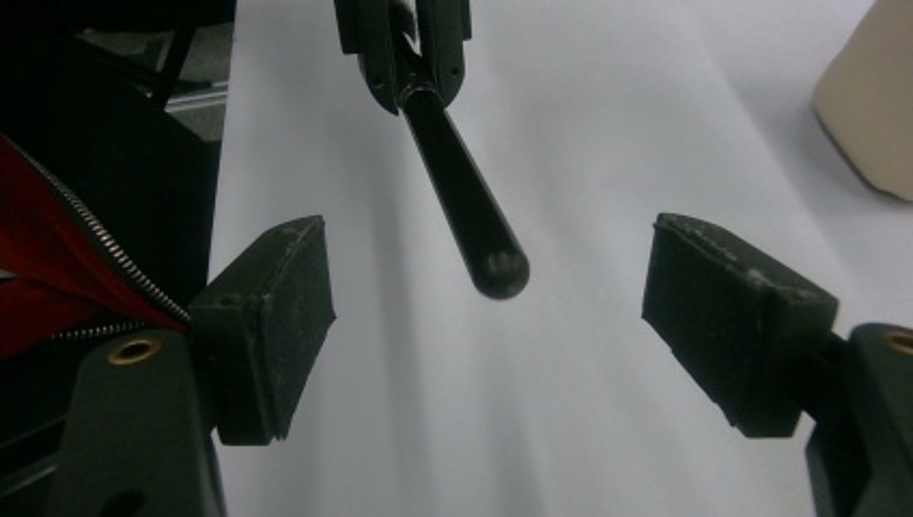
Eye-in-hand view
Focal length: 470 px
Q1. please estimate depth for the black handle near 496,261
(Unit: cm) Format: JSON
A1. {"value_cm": 9.0}

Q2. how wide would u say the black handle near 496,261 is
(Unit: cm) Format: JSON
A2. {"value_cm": 1.1}

